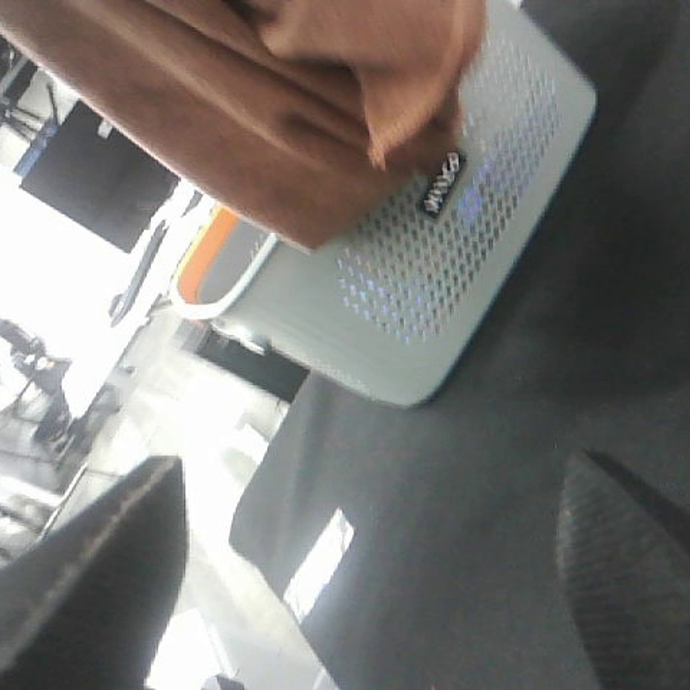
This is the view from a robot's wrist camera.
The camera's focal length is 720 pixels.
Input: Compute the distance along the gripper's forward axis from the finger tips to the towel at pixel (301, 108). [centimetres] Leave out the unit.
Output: 30.7
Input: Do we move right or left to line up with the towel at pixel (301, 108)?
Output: left
